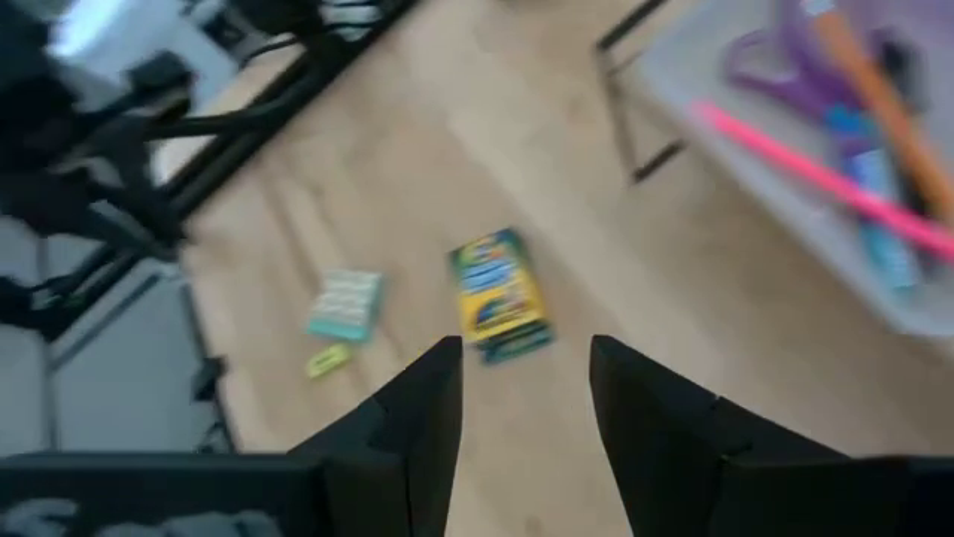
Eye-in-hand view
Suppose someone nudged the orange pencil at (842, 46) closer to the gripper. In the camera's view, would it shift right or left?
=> left
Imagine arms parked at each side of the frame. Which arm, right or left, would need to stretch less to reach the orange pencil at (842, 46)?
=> right
